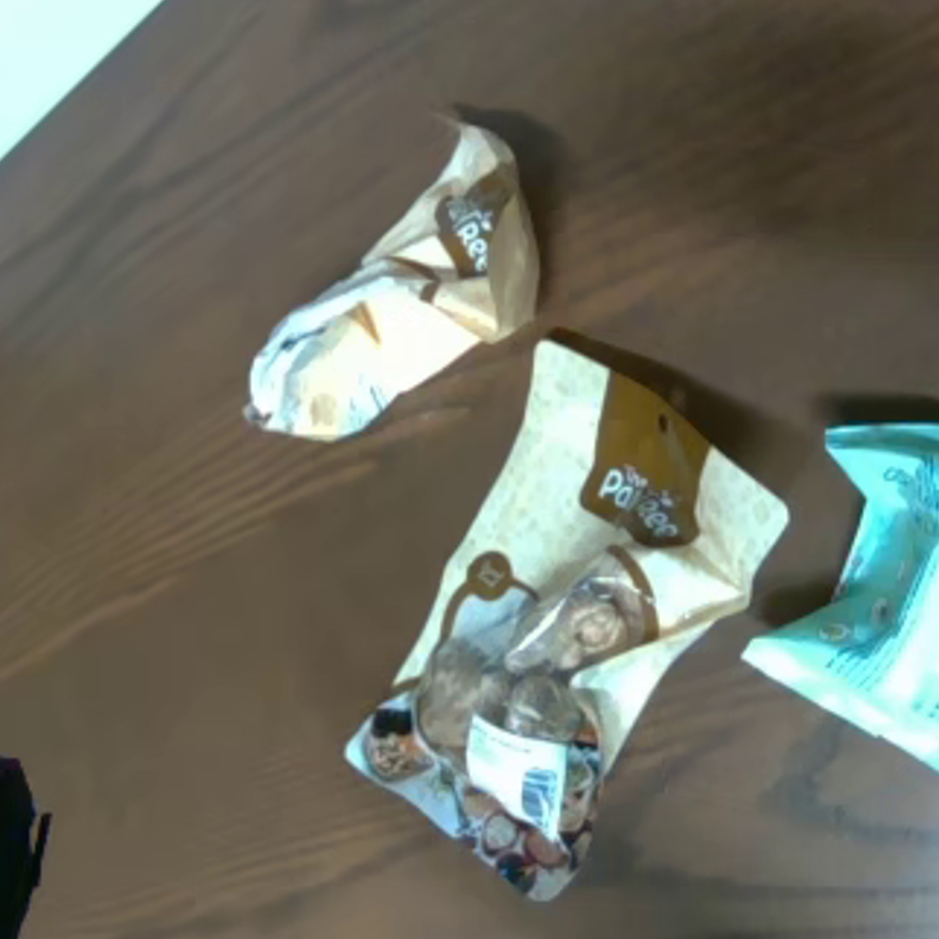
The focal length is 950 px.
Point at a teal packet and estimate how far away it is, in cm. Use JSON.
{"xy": [887, 654], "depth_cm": 32.6}
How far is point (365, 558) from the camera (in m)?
0.496
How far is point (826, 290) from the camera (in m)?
0.388
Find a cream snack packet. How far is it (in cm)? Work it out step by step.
Location: (628, 526)
Opposite edges: (465, 843), (673, 412)
Span in pixels = √((673 - 465)² + (843 - 412)²) = 479 px
Real span ≈ 20.5 cm
Depth = focal length × real span / span in pixels = 950 × 20.5 / 479 = 40.7 cm
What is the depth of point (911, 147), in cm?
37.5
